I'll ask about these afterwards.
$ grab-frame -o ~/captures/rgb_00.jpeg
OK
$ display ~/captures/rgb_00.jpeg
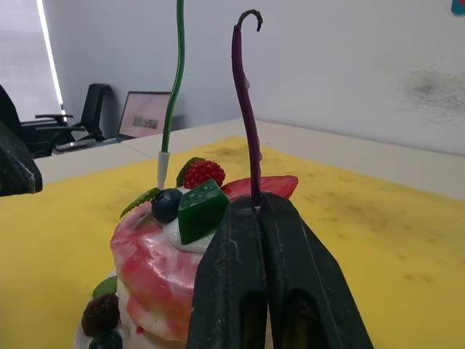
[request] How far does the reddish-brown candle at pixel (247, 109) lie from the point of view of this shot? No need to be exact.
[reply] 9 centimetres
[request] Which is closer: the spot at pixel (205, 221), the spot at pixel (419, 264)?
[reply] the spot at pixel (205, 221)
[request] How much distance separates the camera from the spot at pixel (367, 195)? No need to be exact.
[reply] 31 centimetres
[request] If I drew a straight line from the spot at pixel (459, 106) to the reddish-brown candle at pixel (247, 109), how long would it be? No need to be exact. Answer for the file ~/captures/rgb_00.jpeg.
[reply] 57 centimetres
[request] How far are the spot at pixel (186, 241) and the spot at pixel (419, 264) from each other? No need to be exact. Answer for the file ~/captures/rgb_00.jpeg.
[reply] 18 centimetres
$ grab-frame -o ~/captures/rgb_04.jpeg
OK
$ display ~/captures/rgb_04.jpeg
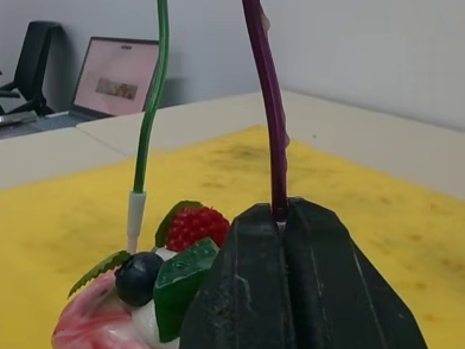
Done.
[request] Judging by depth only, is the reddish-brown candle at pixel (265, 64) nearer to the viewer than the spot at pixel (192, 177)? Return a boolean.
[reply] true
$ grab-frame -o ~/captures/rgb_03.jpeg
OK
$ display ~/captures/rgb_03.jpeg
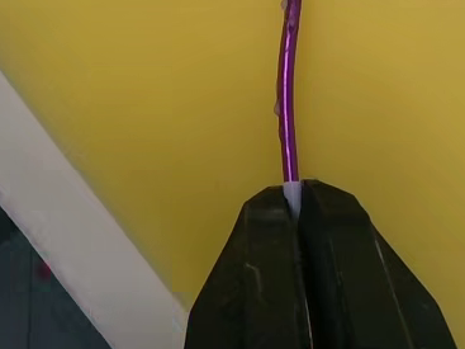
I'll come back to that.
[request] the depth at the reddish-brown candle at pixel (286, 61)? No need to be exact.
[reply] 9 centimetres
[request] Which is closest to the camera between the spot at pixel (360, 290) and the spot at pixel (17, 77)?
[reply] the spot at pixel (360, 290)
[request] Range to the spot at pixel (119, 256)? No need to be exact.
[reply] 11 centimetres
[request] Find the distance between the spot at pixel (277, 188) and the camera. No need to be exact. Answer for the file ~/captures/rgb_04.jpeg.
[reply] 10 centimetres
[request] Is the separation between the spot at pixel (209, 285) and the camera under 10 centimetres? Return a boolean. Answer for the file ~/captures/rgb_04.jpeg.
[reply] true
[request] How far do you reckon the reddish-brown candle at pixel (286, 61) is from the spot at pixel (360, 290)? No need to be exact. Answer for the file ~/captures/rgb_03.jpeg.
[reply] 5 centimetres
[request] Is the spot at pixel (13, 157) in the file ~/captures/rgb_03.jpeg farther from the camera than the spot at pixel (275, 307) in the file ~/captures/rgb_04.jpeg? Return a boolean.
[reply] true
